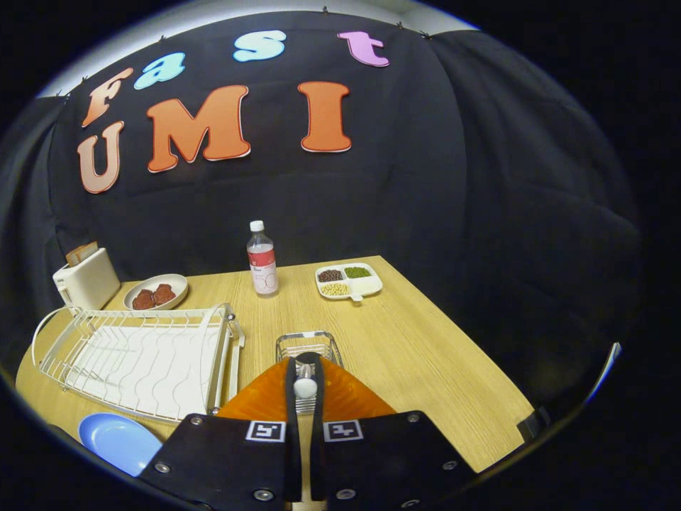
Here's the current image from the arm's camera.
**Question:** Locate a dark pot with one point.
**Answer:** I can't see the dark pot here.

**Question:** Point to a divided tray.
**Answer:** (349,282)

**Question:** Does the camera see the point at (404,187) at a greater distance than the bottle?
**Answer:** yes

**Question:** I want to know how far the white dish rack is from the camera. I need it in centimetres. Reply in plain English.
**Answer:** 25.6 cm, roughly.

